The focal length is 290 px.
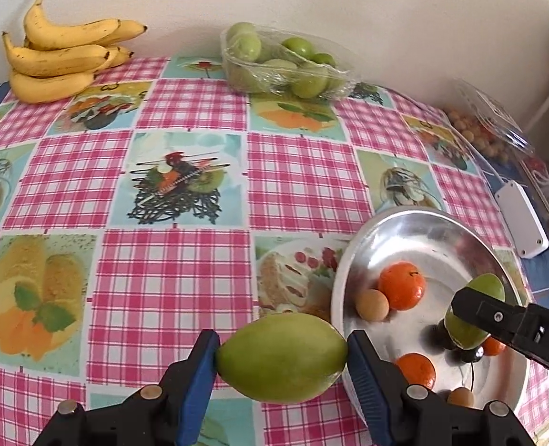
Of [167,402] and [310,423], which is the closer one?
[167,402]

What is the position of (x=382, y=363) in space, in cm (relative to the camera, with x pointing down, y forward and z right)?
(4.7, 8.7, 3.7)

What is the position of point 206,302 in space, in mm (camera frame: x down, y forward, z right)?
(57, 202, -49)

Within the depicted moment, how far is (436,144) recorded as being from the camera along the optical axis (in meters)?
0.393

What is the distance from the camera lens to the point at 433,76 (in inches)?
17.39

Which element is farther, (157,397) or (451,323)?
(451,323)

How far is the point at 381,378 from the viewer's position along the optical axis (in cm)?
7.8

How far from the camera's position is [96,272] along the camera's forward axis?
0.638ft

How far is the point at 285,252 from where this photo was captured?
237 millimetres

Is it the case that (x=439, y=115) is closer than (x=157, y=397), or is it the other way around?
(x=157, y=397)

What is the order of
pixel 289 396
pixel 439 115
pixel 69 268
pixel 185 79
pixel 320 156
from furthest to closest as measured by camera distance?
pixel 439 115
pixel 185 79
pixel 320 156
pixel 69 268
pixel 289 396

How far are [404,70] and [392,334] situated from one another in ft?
1.495

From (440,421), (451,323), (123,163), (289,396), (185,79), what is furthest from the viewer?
(185,79)

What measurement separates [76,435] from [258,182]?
24.7 centimetres

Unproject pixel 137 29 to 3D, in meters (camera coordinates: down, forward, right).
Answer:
(-0.293, 0.329, -0.200)

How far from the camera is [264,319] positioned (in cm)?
10.9

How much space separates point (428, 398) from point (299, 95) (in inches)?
14.83

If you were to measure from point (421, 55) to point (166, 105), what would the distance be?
428 millimetres

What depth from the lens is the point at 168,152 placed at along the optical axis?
0.274m

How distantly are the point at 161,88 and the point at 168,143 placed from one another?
0.123 metres

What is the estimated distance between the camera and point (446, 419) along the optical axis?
5.4 centimetres

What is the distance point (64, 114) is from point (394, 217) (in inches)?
15.74

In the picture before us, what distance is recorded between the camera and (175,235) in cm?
22.6
